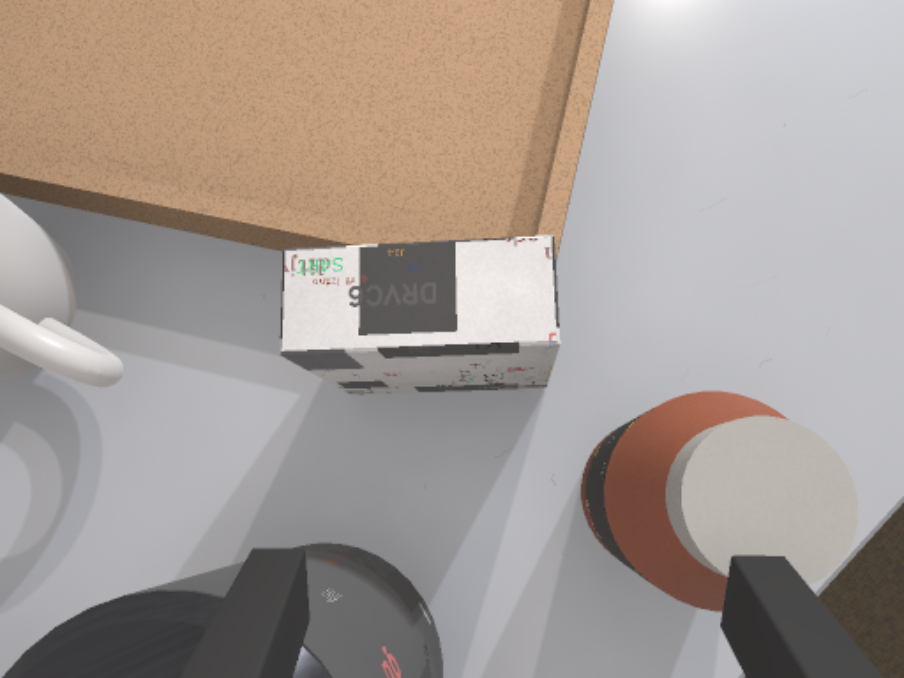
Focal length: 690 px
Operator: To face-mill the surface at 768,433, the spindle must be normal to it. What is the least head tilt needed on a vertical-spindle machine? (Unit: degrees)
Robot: 0°
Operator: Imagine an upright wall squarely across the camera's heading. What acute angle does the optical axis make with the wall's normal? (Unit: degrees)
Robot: 77°
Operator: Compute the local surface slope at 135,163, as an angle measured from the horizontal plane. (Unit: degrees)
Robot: 0°
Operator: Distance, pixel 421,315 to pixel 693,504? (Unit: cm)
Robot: 7 centimetres
